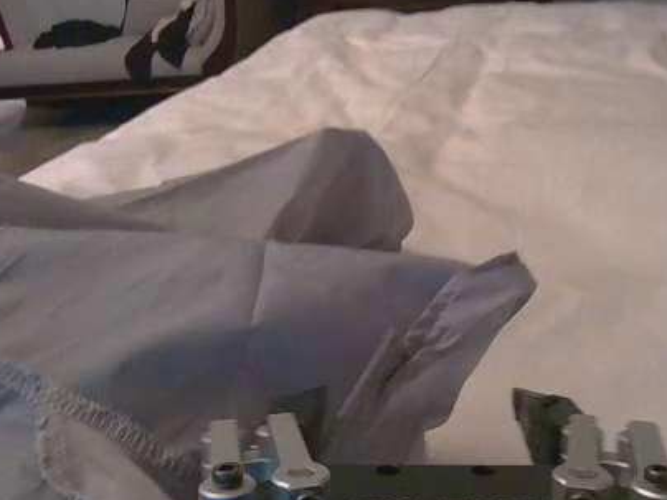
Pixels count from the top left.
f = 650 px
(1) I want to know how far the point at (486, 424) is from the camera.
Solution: The photo places the point at (486, 424) at a depth of 0.319 metres.
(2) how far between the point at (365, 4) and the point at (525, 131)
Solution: The segment joining the point at (365, 4) and the point at (525, 131) has a length of 2.550 metres.
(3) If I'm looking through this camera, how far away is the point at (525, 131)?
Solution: In camera coordinates, the point at (525, 131) has a depth of 0.662 metres.
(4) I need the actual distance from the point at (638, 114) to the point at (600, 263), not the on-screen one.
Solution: The point at (600, 263) lies at a distance from the point at (638, 114) of about 0.312 metres.
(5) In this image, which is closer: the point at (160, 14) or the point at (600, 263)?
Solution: Comparing the point at (160, 14) with the point at (600, 263), the nearer to the camera is the point at (600, 263).
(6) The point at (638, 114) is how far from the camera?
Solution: The camera depth at the point at (638, 114) is 0.677 metres.
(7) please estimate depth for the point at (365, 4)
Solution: The estimated depth of the point at (365, 4) from the camera is 3.001 metres.
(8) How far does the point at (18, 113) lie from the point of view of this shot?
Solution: Looking through the camera, the point at (18, 113) is about 4.256 metres away.
